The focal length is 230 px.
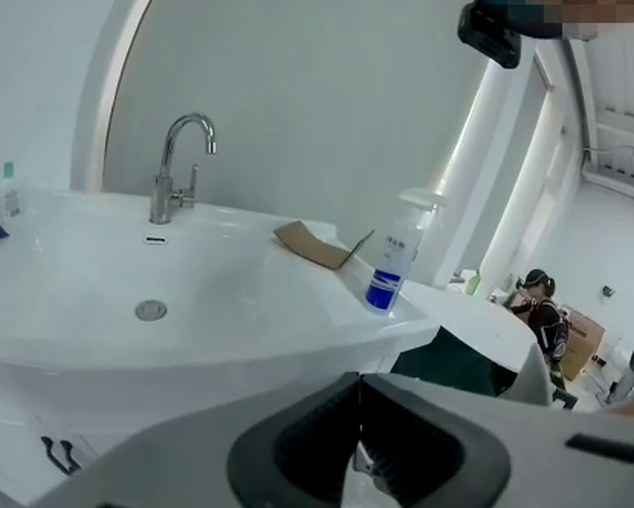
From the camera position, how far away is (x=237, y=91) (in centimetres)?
66.3

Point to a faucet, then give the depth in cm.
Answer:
[161,201], 49.6 cm

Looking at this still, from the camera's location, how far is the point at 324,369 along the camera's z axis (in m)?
0.296

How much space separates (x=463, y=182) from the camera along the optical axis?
1.141 m

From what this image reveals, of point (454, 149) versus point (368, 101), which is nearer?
point (368, 101)

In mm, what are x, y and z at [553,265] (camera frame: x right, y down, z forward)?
(3387, 133, 2279)

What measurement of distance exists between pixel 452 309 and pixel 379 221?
0.579 m

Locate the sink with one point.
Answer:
(104, 320)

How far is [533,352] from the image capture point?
1.270 feet

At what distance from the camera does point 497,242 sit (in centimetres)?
174.8

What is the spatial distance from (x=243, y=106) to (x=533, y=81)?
228.9cm

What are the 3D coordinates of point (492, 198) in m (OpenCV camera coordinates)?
(1.394, -0.474, 1.503)

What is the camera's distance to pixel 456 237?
1.191m

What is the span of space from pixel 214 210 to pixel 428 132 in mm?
1074

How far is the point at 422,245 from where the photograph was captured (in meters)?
1.345

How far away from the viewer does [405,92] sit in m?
0.883

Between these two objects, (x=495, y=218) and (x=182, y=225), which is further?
(x=495, y=218)

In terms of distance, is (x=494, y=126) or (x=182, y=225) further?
(x=494, y=126)

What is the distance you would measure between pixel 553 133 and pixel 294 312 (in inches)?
104.57
